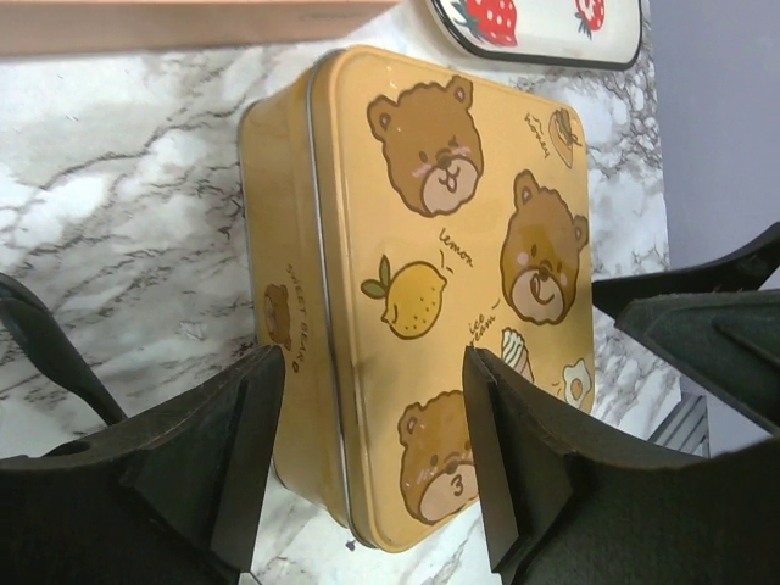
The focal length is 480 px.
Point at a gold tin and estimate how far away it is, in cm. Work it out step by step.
Location: (416, 189)
Endpoints: (404, 57), (446, 521)
Apparent size = √((446 - 404)² + (521 - 57)²) = 466 px
True size ≈ 18.1 cm
Distance = focal length × true size / apparent size = 480 × 18.1 / 466 = 18.6 cm
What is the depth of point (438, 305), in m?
0.19
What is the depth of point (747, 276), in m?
0.27
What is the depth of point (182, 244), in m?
0.19
